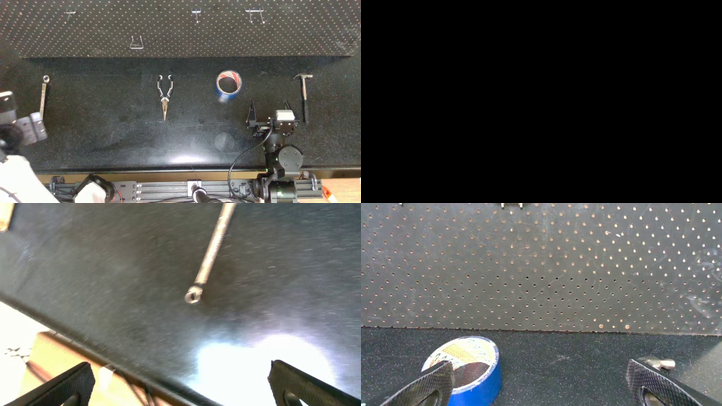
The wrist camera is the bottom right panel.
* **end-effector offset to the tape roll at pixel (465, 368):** left by 4.5 inches / down by 5.5 inches / forward by 4.9 inches
